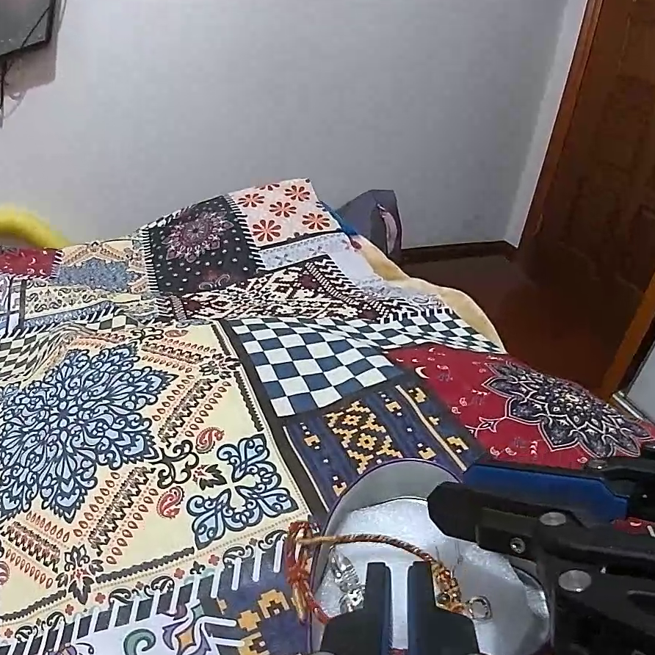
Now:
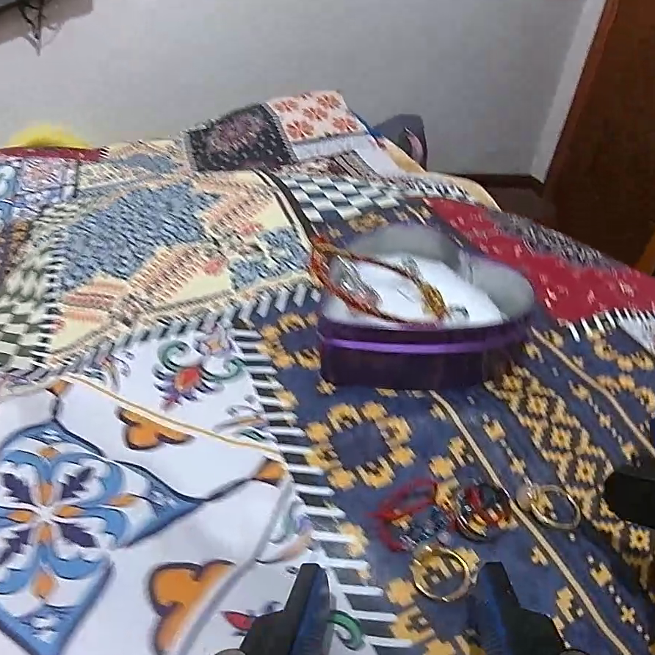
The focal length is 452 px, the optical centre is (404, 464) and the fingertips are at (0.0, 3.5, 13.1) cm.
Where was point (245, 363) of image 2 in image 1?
out of view
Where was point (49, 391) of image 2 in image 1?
out of view
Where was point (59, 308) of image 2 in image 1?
[1, 543]
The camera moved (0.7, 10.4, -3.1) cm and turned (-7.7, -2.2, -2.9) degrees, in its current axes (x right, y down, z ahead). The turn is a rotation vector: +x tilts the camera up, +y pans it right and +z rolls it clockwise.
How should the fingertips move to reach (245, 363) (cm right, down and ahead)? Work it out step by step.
Match in image 1: out of view, so can't triangulate
Depth ~ 19.8 cm
Right of the camera ~ -7.4 cm
Down from the camera ~ -4.7 cm
Offset = (right, down, depth) - fingertips = (-7.4, -4.7, 19.8) - (0.0, 3.5, 13.1) = (-7.4, -8.2, 6.7) cm
Between the fingers? no
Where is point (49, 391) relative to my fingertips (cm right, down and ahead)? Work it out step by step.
Match in image 1: out of view, so can't triangulate
Depth ~ 16.9 cm
Right of the camera ~ -17.4 cm
Down from the camera ~ -3.6 cm
Offset = (right, down, depth) - fingertips = (-17.4, -3.6, 16.9) - (0.0, 3.5, 13.1) = (-17.4, -7.1, 3.8) cm
Between the fingers? no
